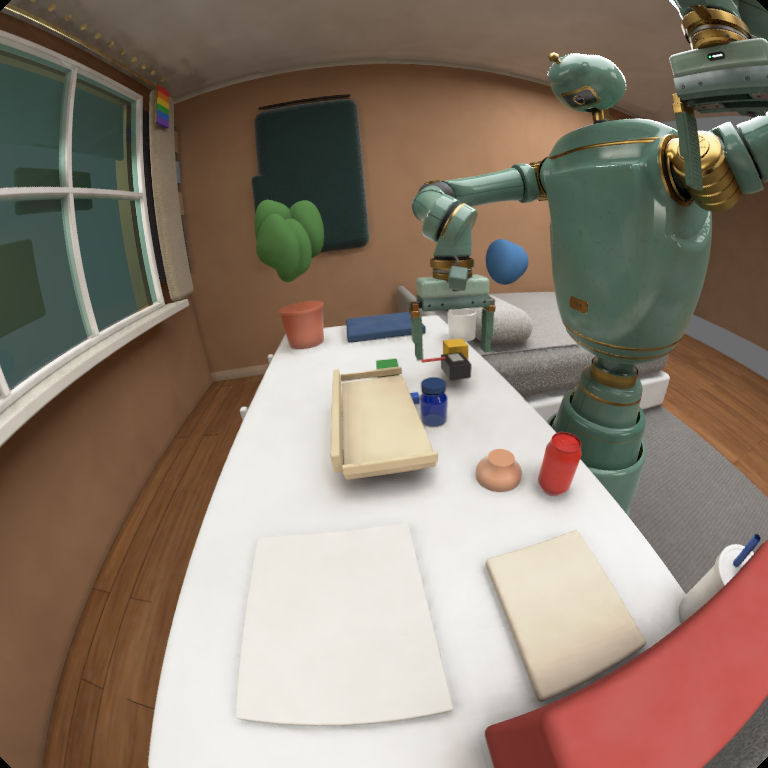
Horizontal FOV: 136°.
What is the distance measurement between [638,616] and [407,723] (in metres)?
0.264

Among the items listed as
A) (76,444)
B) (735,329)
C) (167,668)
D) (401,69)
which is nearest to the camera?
(167,668)

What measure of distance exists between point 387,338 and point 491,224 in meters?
1.974

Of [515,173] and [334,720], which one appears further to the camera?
[515,173]

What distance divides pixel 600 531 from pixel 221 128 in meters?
3.021

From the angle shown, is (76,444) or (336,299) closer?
(76,444)

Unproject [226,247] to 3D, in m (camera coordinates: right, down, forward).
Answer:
(-1.244, -1.078, 2.183)

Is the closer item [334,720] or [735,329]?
[334,720]

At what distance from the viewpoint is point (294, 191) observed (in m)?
2.002

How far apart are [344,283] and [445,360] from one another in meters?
1.956

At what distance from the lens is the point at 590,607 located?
229mm

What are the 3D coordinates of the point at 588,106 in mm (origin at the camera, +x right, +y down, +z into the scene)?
(391, -531, 362)

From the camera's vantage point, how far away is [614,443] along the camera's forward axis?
603 millimetres

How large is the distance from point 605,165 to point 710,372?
3227 millimetres

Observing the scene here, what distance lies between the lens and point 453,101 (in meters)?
1.843

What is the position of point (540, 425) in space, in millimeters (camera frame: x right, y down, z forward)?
(292, 77, 551)

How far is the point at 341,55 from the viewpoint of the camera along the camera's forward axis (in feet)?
4.951

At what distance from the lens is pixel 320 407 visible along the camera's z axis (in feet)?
2.235

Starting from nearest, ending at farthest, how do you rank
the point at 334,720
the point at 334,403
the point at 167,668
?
the point at 334,720, the point at 167,668, the point at 334,403

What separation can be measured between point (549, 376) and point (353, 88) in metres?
2.478

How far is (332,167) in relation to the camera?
6.422ft

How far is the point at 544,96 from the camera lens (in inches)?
71.25

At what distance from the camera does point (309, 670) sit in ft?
0.700
